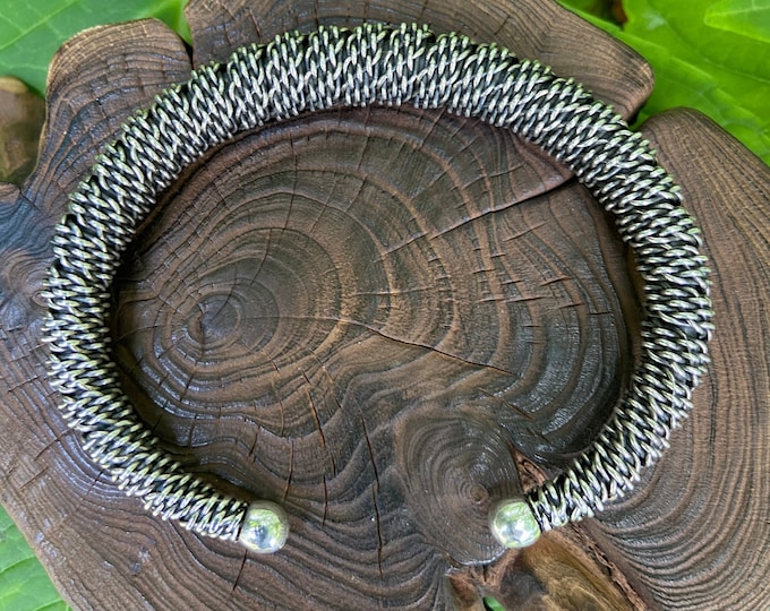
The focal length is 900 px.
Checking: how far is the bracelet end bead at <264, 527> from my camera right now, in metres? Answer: 0.092 metres
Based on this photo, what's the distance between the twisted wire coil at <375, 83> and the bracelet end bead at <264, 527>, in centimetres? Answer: 4.9 centimetres
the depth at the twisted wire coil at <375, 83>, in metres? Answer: 0.097 metres
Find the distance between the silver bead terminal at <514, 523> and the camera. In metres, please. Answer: 0.090 metres
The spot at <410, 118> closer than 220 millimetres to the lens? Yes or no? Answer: Yes
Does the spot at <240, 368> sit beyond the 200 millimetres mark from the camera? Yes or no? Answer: No
